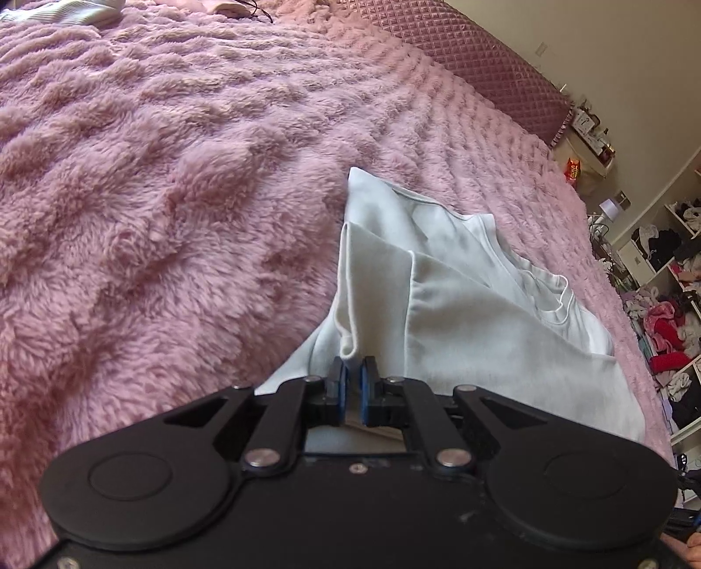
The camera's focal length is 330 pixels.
farther object (the spot at <387, 26> | the spot at <292, 107>) ... The spot at <387, 26>.
point-to-point distance the spot at <292, 107>–the spot at <146, 78> ... 18.6 cm.
distance camera to the spot at <146, 78> ... 24.1 cm.
the spot at <543, 67> camera distance ... 145.4 cm.
